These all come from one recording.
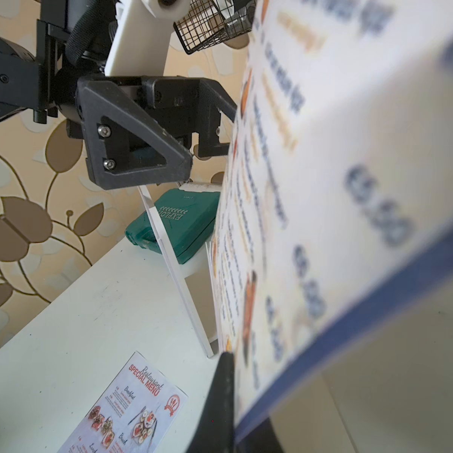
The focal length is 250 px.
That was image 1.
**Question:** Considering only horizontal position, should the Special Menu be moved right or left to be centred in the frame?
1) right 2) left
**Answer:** 1

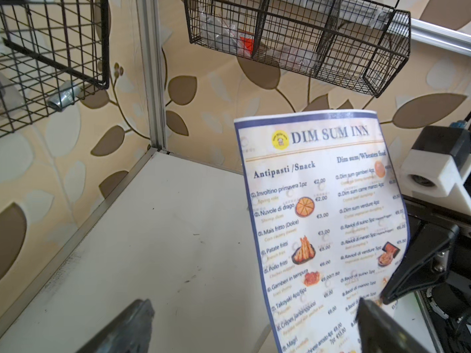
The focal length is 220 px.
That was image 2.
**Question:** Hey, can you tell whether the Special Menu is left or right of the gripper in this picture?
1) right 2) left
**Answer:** 1

